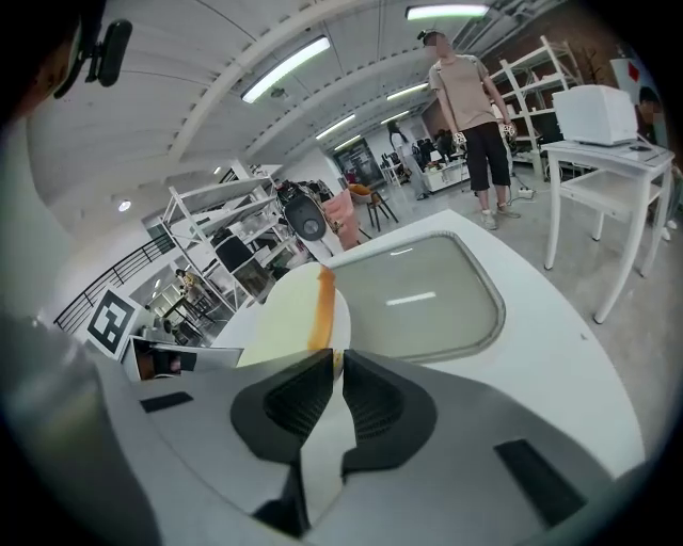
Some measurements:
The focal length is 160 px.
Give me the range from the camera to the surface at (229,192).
It's roughly 2130 mm from the lens.
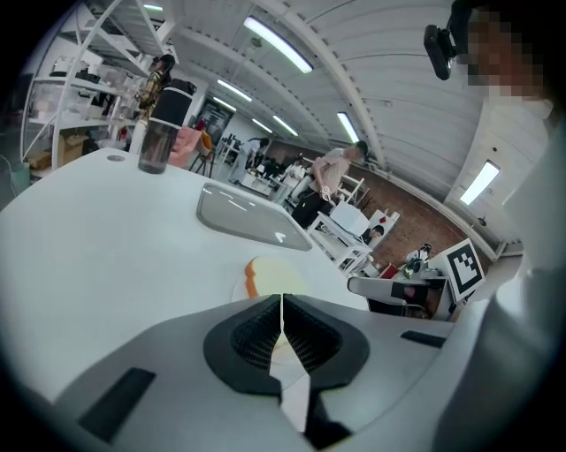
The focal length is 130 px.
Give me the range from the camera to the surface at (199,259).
It's roughly 180 mm from the lens.
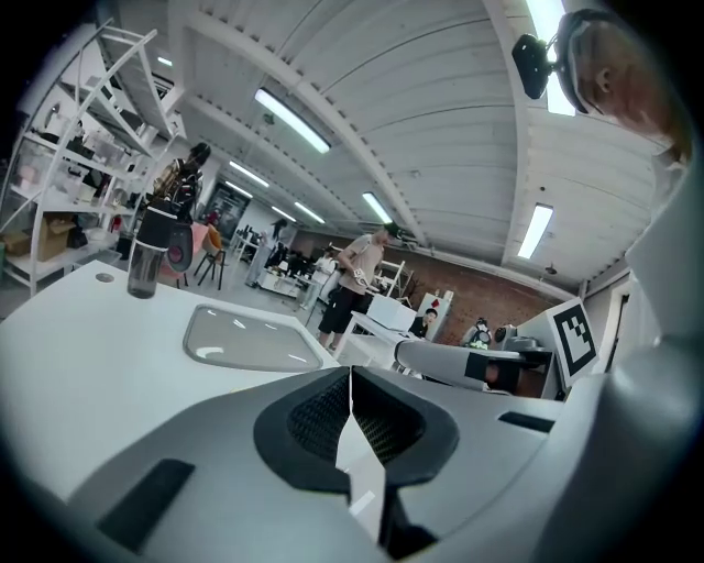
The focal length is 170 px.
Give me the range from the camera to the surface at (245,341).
It's roughly 395 mm from the lens.
